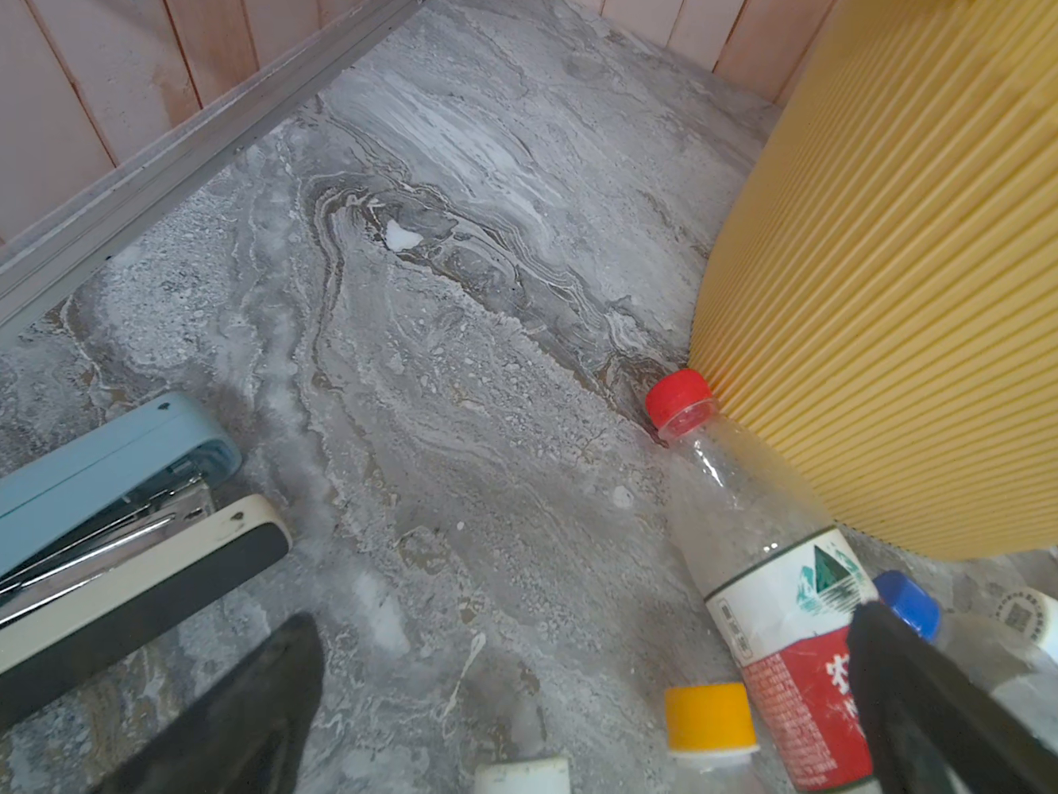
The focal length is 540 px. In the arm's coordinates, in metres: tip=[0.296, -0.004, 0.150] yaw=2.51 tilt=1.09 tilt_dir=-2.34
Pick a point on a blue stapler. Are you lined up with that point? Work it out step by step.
Blue stapler: pixel (27, 526)
Going straight down, the gripper lands at: (488, 690)
Gap right in the image ≈ -0.153 m
Gap up in the image ≈ 0.039 m
Image right, in the arm's axes = (cos(yaw), sin(yaw)) = (cos(2.51), sin(2.51)) = (-0.807, 0.590)
Image up, in the arm's axes = (-sin(yaw), cos(yaw)) = (-0.590, -0.807)
Move = gap right · image right + gap up · image up = -0.153 · (-0.807, 0.590) + 0.039 · (-0.590, -0.807) = (0.100, -0.122) m
Goal = tip + move = (0.296, -0.004) + (0.100, -0.122) = (0.396, -0.126) m
Distance to move = √(0.100² + (-0.122)²) = 0.158 m
Lined up (within 0.02 m)? 0.158 ≥ 0.02, so no
